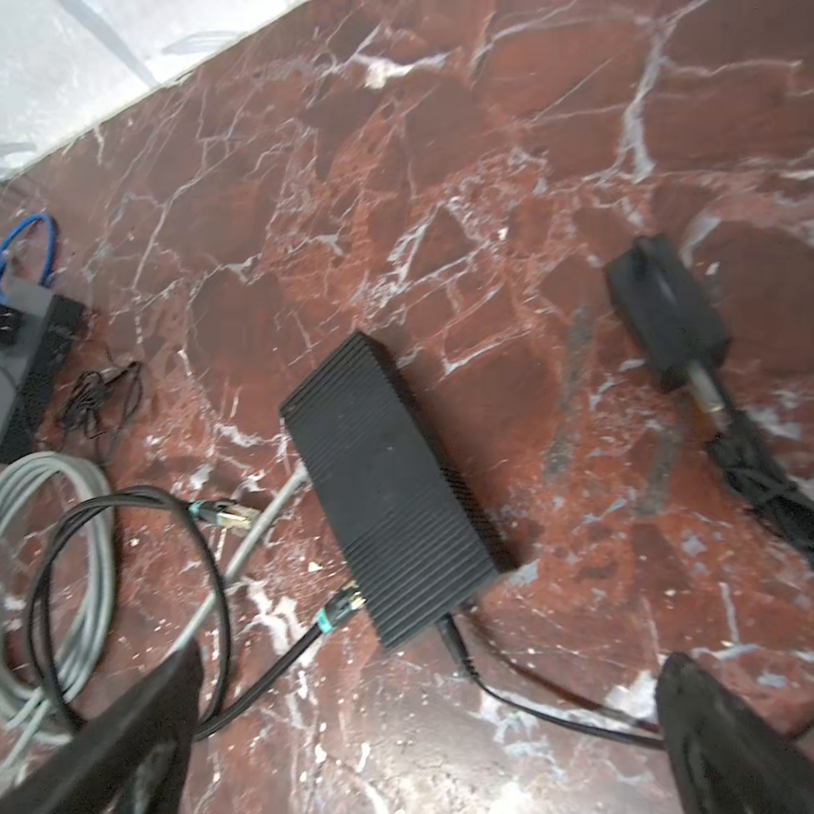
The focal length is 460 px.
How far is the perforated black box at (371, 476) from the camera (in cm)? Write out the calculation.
Real size: about 13.7 cm
Opposite edges: (310, 374), (452, 609)
Size in the image = sqrt((452 - 310)^2 + (609 - 374)^2) = 275 px
Distance from the camera = focal length * real size / size in the image = 460 * 13.7 / 275 = 22.9 cm
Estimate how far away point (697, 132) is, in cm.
21.4
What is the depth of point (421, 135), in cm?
29.3
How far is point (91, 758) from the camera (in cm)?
6.6
